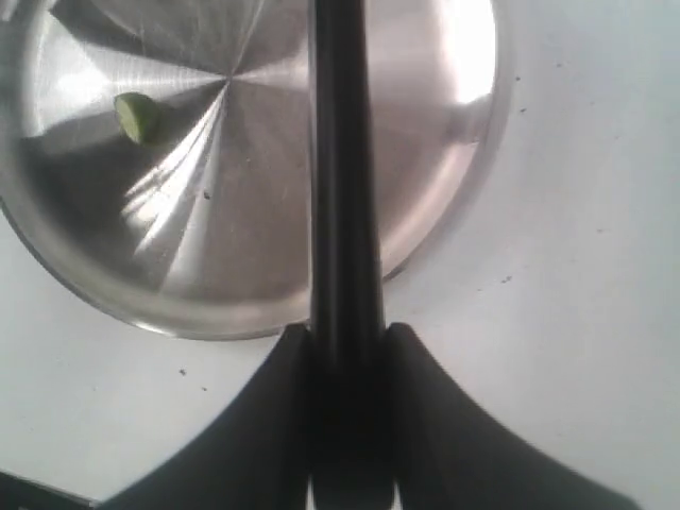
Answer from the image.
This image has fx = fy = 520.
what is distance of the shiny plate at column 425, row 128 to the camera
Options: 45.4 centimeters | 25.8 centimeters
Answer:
25.8 centimeters
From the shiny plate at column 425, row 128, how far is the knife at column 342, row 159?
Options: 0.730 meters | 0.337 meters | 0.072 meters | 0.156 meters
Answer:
0.156 meters
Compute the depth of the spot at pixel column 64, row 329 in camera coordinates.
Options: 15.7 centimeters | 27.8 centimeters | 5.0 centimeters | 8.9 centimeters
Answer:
27.8 centimeters
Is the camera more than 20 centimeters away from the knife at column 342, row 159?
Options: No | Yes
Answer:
No
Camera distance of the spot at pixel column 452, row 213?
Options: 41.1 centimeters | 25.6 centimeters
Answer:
25.6 centimeters
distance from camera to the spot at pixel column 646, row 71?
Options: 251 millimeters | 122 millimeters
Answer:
251 millimeters
